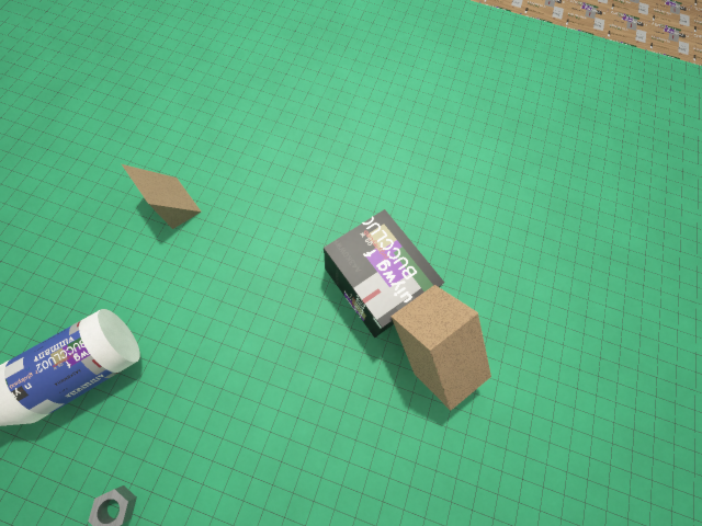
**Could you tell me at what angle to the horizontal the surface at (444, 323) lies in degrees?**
40

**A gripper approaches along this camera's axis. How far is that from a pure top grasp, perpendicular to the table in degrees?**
20

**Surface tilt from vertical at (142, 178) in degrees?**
32

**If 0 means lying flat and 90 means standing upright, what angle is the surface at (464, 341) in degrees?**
50

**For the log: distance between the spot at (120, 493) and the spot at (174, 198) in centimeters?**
25.5

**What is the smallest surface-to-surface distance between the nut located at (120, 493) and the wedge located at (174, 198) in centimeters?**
22.9

